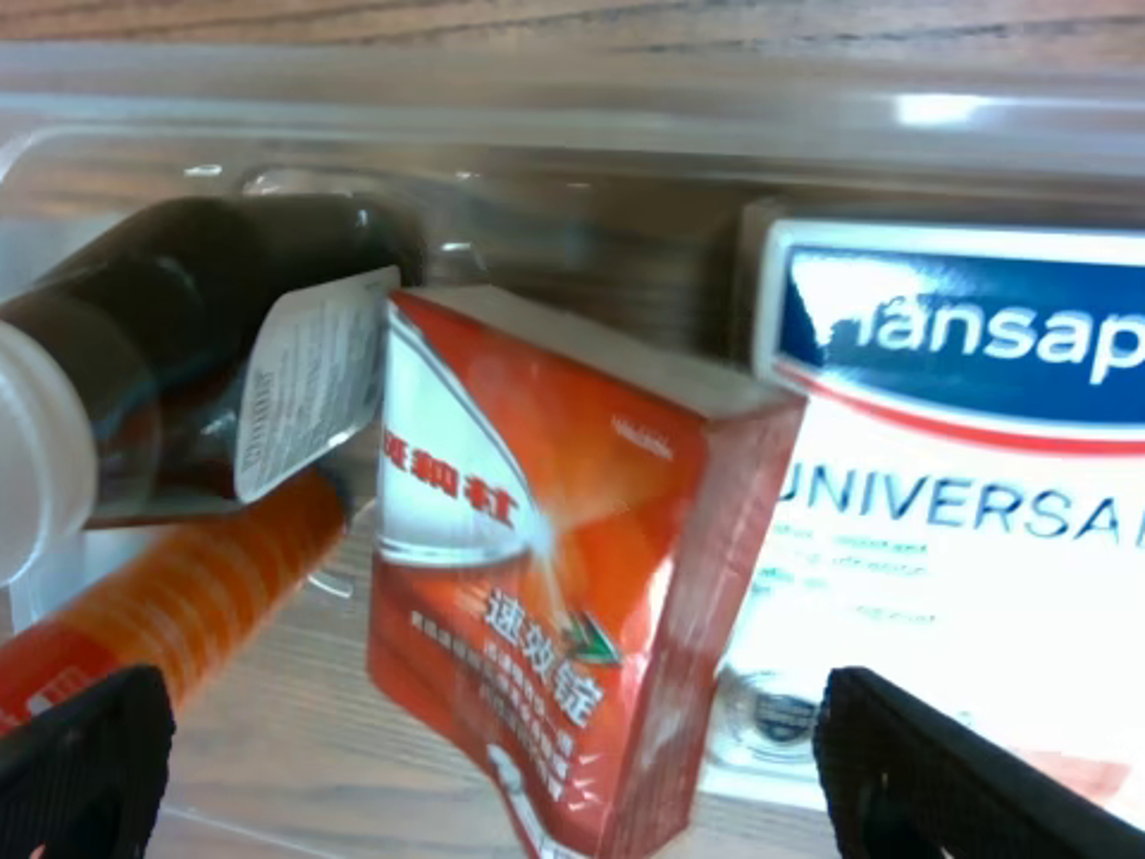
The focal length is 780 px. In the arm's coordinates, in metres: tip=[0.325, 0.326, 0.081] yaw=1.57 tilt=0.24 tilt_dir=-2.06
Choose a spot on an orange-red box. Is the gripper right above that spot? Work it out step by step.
Orange-red box: at (580, 466)
Spot straight below the gripper: (524, 580)
Error right in the image ≈ 0.008 m
Error up in the image ≈ 0.020 m
Image right, in the arm's axes = (cos(yaw), sin(yaw)) = (cos(1.57), sin(1.57)) = (0.001, 1.000)
Image up, in the arm's axes = (-sin(yaw), cos(yaw)) = (-1.000, 0.001)
Move = error right × image right + error up × image up = 0.008 × (0.001, 1.000) + 0.020 × (-1.000, 0.001) = (-0.020, 0.008) m
Goal = tip + move = (0.325, 0.326) + (-0.020, 0.008) = (0.305, 0.334) m
Distance to move = √((-0.020)² + 0.008²) = 0.022 m
Lined up (within 0.02 m)? 0.022 ≥ 0.02, so no
